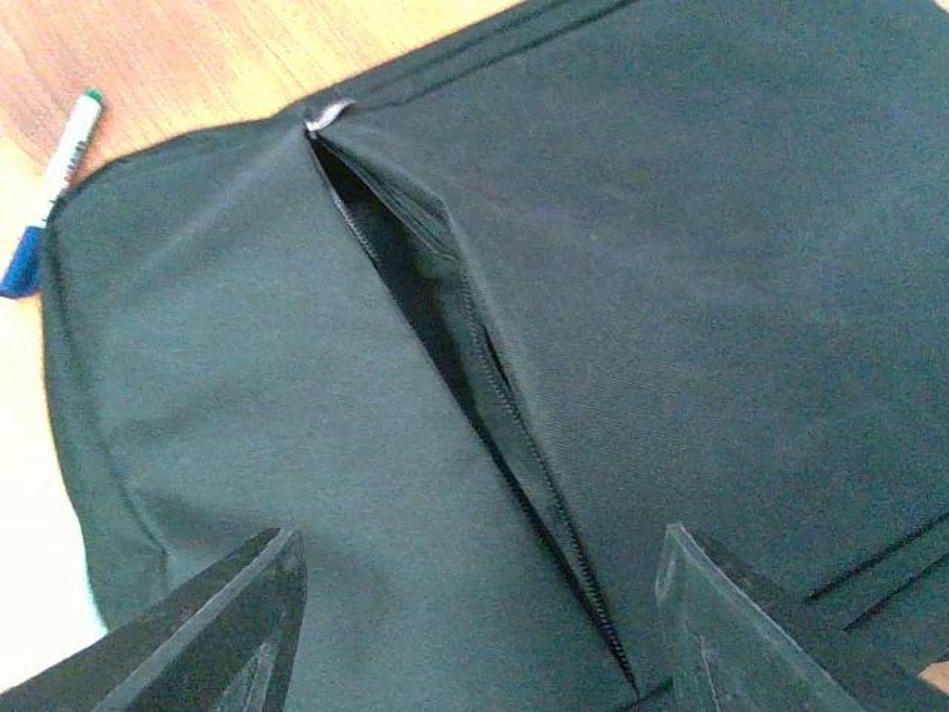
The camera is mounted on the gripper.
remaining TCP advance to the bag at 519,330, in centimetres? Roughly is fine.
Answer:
8 cm.
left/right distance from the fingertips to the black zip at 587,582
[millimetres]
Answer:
Right by 28 mm.
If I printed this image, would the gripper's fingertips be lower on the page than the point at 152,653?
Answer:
No.
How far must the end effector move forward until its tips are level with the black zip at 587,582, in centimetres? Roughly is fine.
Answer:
4 cm.
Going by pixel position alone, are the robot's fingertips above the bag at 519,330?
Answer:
No.
